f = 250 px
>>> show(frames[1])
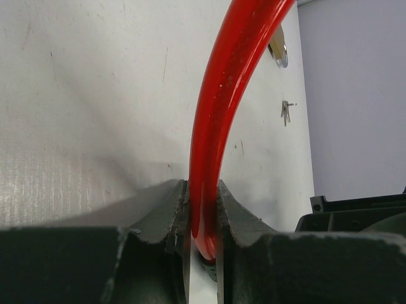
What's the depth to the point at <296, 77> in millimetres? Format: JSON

{"estimate_mm": 567}

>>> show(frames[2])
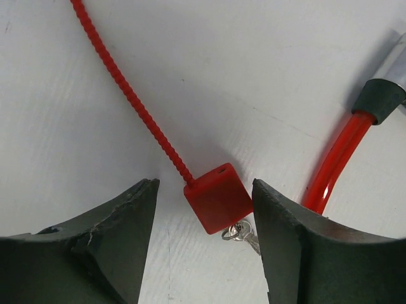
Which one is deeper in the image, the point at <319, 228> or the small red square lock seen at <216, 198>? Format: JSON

{"estimate": "small red square lock seen at <216, 198>"}

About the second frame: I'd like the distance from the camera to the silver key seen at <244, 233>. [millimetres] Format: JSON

{"estimate_mm": 168}

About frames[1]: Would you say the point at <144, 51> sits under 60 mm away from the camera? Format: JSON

{"estimate": false}

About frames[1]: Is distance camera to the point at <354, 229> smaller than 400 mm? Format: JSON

{"estimate": true}

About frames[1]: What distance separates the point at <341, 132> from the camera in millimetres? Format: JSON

{"estimate_mm": 667}

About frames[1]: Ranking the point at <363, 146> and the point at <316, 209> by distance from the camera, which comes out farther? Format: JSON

{"estimate": "point at <363, 146>"}

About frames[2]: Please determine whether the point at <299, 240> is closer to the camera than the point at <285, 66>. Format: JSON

{"estimate": true}

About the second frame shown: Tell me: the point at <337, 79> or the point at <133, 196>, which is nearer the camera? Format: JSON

{"estimate": "point at <133, 196>"}

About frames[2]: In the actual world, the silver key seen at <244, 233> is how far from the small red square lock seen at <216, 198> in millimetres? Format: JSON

{"estimate_mm": 44}

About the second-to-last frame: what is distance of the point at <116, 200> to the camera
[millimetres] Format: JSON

{"estimate_mm": 111}

